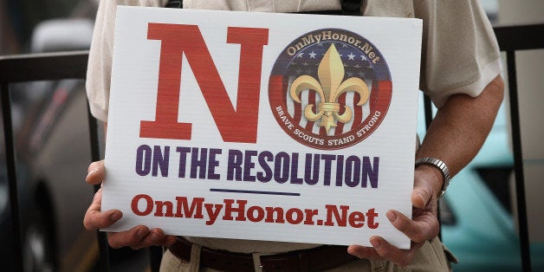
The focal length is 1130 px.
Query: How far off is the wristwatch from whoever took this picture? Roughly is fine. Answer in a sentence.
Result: In this image, the depth of the wristwatch is roughly 194cm.
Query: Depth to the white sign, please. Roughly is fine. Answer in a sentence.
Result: The white sign appears at a camera distance of 181cm.
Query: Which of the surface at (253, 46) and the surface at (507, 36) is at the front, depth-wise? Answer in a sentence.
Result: Between the surface at (253, 46) and the surface at (507, 36), the one closer to the camera is the surface at (253, 46).
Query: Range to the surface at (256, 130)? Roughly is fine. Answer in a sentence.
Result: The camera is separated from the surface at (256, 130) by 181cm.
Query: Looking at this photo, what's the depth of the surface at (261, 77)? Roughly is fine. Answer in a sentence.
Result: The surface at (261, 77) lies at roughly 181cm from the camera.
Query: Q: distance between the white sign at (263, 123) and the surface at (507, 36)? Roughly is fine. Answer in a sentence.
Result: The surface at (507, 36) lies at a distance from the white sign at (263, 123) of about 77cm.
